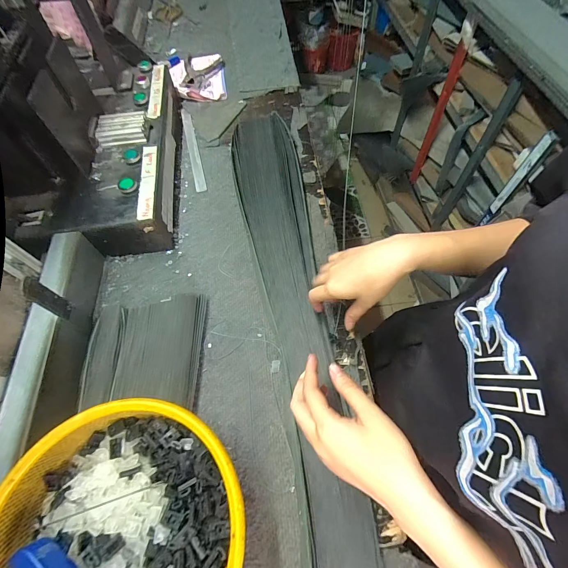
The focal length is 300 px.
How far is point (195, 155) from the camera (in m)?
0.65
